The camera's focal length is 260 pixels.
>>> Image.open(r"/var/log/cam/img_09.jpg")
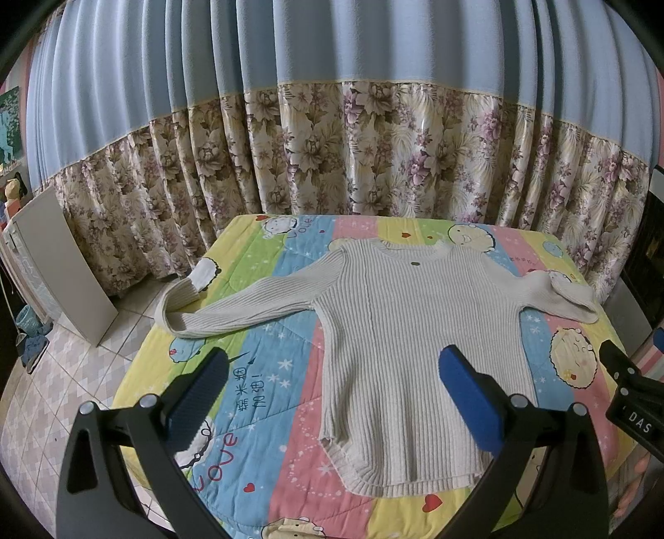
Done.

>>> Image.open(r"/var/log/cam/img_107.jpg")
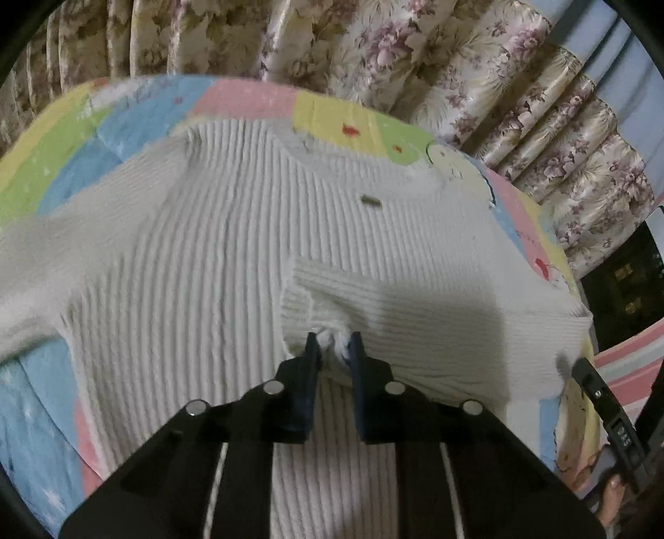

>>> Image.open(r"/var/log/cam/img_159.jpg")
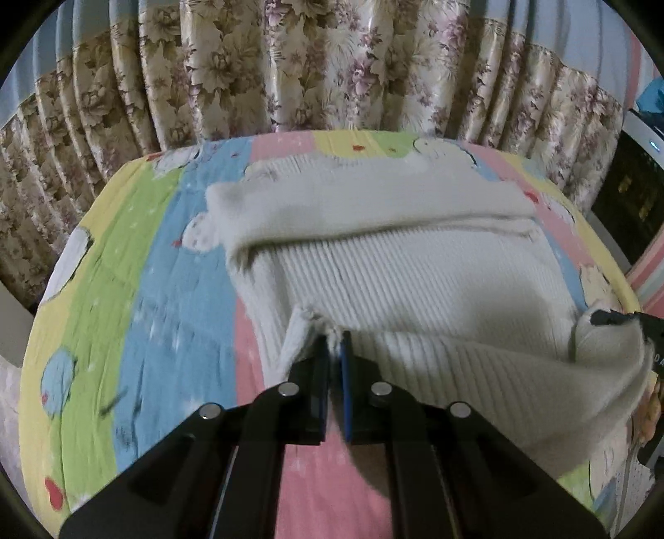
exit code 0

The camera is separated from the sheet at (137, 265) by 22.2 centimetres.
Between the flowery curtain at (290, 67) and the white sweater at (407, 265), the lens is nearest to the white sweater.
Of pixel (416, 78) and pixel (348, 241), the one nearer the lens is pixel (348, 241).
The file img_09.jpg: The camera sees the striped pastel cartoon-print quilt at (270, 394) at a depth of 31.7 centimetres.
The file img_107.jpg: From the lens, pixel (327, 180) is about 20.2 centimetres away.
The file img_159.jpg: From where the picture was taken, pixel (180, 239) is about 24.9 centimetres away.
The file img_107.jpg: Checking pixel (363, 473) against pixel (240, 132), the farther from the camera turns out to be pixel (240, 132).
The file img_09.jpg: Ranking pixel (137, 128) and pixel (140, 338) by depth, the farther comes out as pixel (140, 338).
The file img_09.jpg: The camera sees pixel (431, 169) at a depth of 72.6 centimetres.
